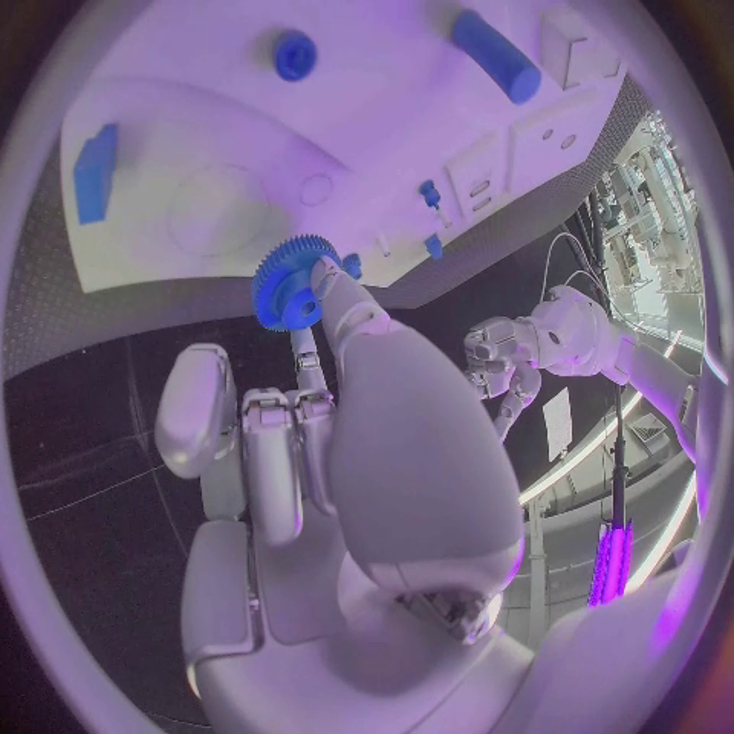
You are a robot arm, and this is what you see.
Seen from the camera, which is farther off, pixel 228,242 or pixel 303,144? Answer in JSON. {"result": "pixel 228,242"}
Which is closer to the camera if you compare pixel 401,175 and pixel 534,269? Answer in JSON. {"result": "pixel 401,175"}
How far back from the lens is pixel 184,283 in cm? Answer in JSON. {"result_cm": 12.2}
